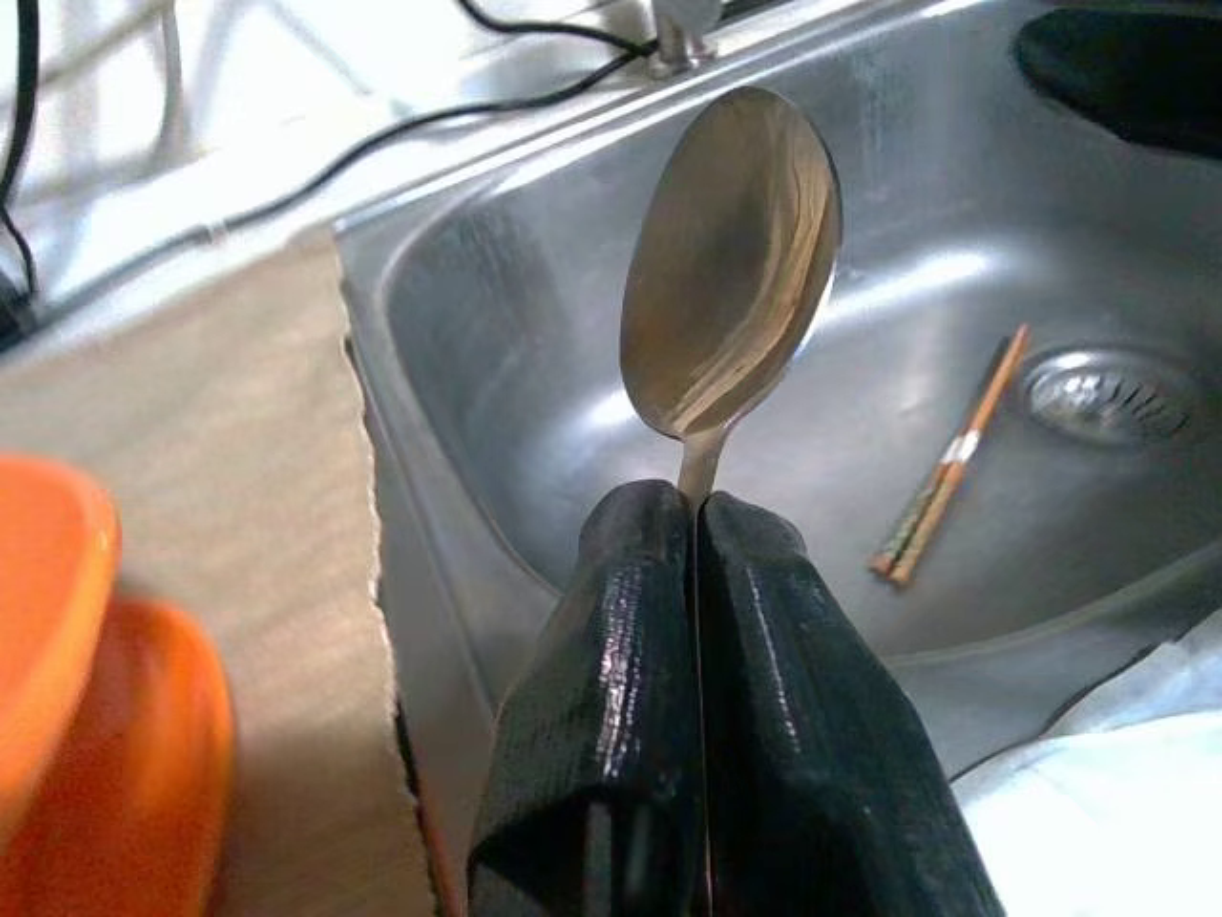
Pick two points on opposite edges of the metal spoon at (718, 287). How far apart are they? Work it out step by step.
Real size ≈ 5.5 cm
Edge pixels: (655, 428), (799, 112)
Size in pixels = √((799 - 655)² + (428 - 112)²) = 347 px
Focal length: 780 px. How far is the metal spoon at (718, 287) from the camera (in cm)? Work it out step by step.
Depth = focal length × real size / size in pixels = 780 × 5.5 / 347 = 12.4 cm
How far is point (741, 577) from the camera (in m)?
0.077
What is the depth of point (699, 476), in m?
0.118
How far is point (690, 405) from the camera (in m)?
0.124
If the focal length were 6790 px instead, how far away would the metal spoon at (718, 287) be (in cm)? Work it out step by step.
Depth = focal length × real size / size in pixels = 6790 × 5.5 / 347 = 107.6 cm
